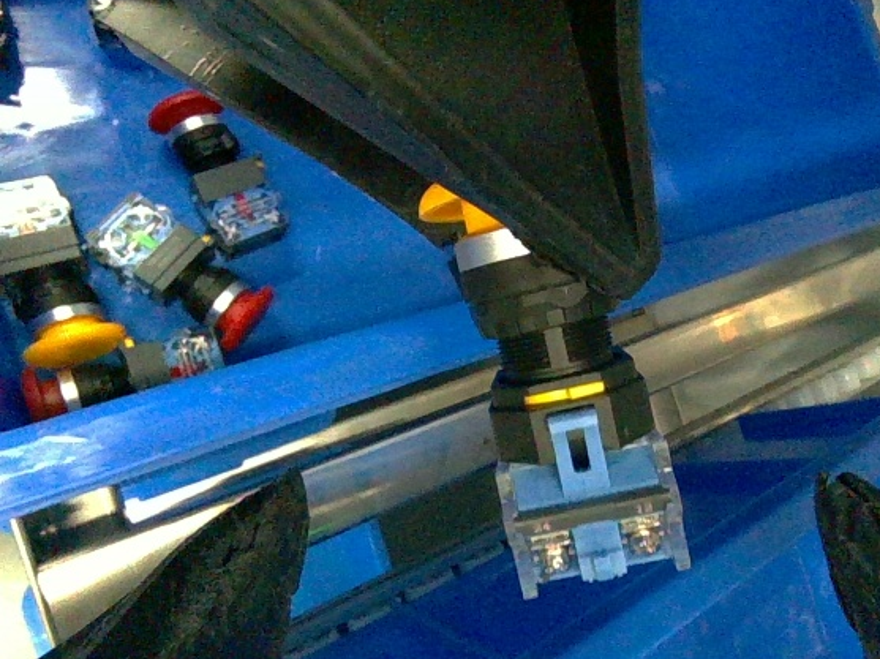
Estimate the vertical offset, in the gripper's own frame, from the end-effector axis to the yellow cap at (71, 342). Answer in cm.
Down: 5.1 cm
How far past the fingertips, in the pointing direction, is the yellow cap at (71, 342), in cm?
Roughly 14.2 cm
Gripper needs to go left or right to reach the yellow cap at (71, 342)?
Left
